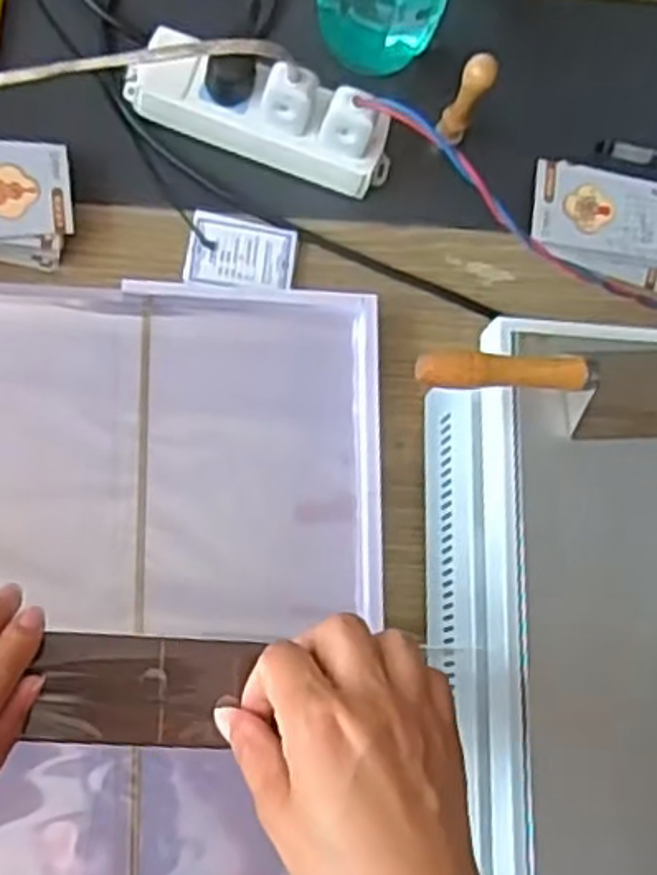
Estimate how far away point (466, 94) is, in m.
0.649
